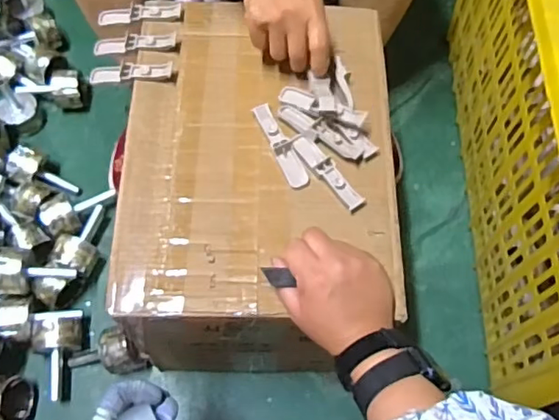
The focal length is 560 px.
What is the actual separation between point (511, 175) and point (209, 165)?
37.6 cm

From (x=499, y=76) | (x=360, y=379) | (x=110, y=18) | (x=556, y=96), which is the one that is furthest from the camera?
(x=499, y=76)

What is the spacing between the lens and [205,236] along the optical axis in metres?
0.55

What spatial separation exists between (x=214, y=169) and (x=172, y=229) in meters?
0.08

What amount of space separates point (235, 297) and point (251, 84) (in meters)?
0.24

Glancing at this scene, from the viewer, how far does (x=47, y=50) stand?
36.79 inches

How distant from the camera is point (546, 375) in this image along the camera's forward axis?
0.62m

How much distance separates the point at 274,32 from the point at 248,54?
69 mm

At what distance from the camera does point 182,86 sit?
24.21 inches

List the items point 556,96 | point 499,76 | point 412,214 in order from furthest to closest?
1. point 412,214
2. point 499,76
3. point 556,96

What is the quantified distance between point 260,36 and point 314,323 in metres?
0.29

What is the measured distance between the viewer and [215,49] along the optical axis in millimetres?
631

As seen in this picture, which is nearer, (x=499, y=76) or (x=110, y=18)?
(x=110, y=18)

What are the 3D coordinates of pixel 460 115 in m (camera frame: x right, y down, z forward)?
(0.304, -0.159, 0.944)

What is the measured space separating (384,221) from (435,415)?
0.738ft

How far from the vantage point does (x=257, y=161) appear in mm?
580

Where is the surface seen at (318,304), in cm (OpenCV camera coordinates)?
(3.3, 8.0, 47.7)

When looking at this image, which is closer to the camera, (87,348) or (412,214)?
(87,348)

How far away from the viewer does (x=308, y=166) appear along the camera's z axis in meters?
0.57

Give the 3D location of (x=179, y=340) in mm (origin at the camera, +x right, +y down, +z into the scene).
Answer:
(-109, 142, 613)

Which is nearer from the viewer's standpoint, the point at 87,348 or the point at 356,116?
the point at 356,116

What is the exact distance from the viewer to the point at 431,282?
34.03 inches

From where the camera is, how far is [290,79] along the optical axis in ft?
2.06
